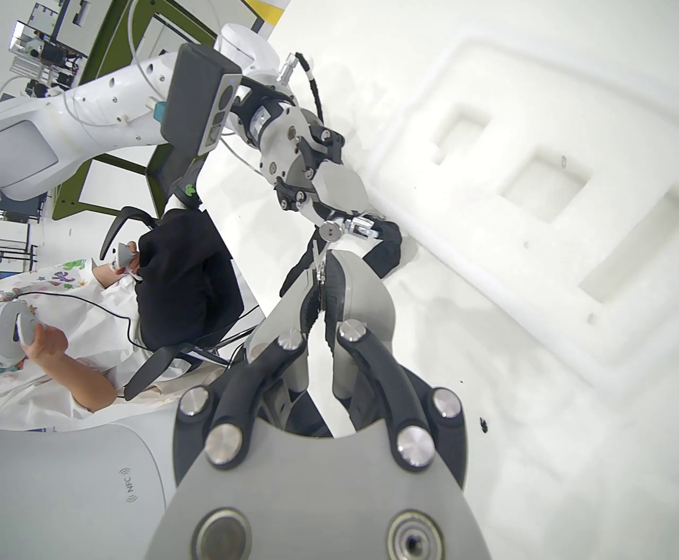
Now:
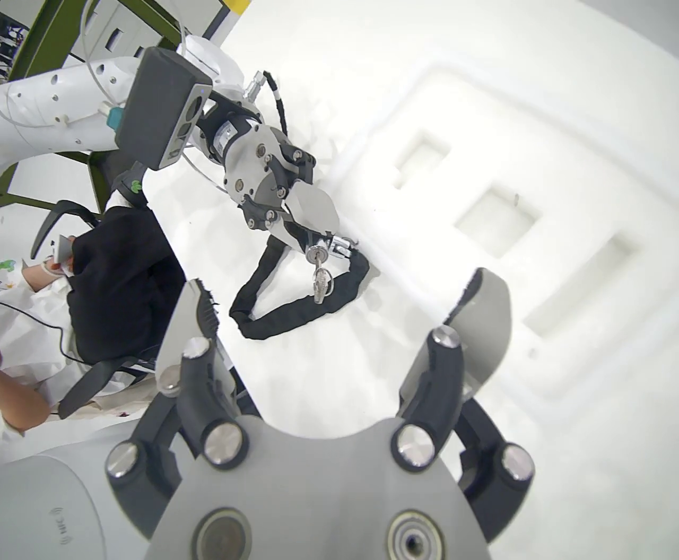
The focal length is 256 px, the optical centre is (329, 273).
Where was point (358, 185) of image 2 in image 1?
[398, 164]
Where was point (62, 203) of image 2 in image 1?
[126, 209]
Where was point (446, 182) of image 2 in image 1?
[488, 151]
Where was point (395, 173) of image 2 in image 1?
[435, 149]
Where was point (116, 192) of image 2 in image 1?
[173, 196]
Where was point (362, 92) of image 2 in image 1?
[398, 76]
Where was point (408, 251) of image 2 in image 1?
[451, 223]
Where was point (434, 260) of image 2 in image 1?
[479, 230]
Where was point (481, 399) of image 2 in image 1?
[535, 373]
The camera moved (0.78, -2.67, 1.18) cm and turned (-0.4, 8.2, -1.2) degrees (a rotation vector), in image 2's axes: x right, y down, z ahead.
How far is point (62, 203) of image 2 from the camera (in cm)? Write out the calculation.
Match in image 1: (126, 209)
Lens distortion: too large to triangulate
Estimated depth ≈ 67.6 cm
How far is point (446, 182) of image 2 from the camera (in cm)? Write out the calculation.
Match in image 1: (488, 151)
Lens distortion: too large to triangulate
Estimated depth ≈ 23.3 cm
